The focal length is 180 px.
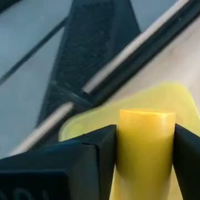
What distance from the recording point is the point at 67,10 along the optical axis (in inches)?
71.39

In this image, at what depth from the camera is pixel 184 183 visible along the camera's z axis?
76mm

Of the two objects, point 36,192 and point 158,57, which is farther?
point 158,57

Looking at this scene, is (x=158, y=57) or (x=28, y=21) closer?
(x=158, y=57)

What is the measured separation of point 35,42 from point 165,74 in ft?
6.021

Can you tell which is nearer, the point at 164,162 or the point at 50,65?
the point at 164,162

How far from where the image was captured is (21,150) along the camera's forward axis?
0.840 feet

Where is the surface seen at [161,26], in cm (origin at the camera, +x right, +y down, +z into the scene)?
(8.6, -10.2, 24.2)

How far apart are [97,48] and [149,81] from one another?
447mm

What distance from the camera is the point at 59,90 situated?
0.831 ft

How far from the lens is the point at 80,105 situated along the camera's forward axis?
24.1 centimetres

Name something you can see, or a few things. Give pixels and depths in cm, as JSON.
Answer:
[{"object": "yellow block", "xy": [146, 145], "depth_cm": 8.3}]

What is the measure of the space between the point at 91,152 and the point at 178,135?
46 millimetres

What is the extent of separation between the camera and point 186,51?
0.227 m

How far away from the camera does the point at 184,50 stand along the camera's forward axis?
0.230 meters

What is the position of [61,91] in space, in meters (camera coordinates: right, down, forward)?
(-0.051, -0.011, 0.251)

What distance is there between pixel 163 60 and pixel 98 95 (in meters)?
0.100

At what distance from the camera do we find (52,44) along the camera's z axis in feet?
5.648
